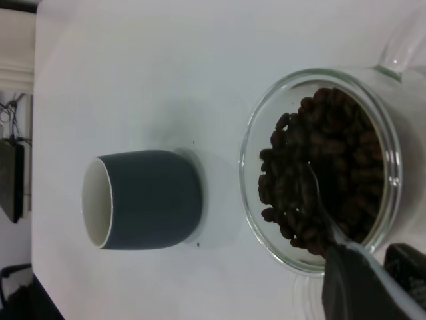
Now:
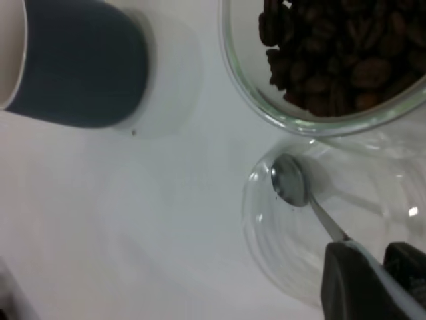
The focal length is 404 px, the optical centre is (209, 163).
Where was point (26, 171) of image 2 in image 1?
[117, 281]
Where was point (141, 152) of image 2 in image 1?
[206, 261]
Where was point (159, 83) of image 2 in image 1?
[212, 205]
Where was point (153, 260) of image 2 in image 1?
out of view
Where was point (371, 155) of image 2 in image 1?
hidden
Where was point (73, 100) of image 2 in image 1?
[149, 230]
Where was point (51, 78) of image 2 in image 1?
[132, 218]
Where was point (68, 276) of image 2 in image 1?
out of view
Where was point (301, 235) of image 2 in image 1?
out of view
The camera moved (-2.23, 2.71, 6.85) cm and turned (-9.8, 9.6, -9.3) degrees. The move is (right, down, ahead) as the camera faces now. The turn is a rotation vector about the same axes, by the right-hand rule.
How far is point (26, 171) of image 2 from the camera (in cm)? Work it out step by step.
Same point in image 1: (117, 281)
Lens distortion: small
Without the rotation = (117, 281) rotated by (9.8, -9.6, 9.3) degrees = (34, 191)
Disparity in y = 191 - 171 = 20 px
Pixels from centre = 191 - 163 = 28 px
Depth = (focal length * move down - pixels from centre * move ahead) / disparity = (404 * 2.71 - 28 * 6.85) / 20 = (1094.84 - 191.8) / 20 = 903.04 / 20 = 45.2 cm
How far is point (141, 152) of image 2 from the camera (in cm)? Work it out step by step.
Same point in image 1: (206, 261)
Lens distortion: small
Without the rotation = (206, 261) rotated by (9.8, -9.6, 9.3) degrees = (128, 184)
Disparity in y = 184 - 152 = 32 px
Pixels from centre = 184 - 163 = 21 px
Depth = (focal length * move down - pixels from centre * move ahead) / disparity = (404 * 2.71 - 21 * 6.85) / 32 = (1094.84 - 143.85) / 32 = 950.99 / 32 = 29.7 cm
